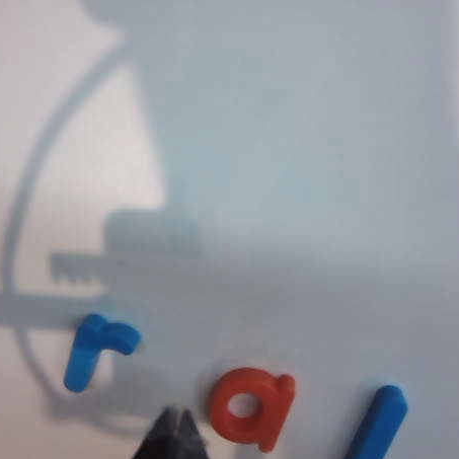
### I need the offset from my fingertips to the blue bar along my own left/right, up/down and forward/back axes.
Right 5.0 centimetres / down 2.7 centimetres / forward 1.8 centimetres

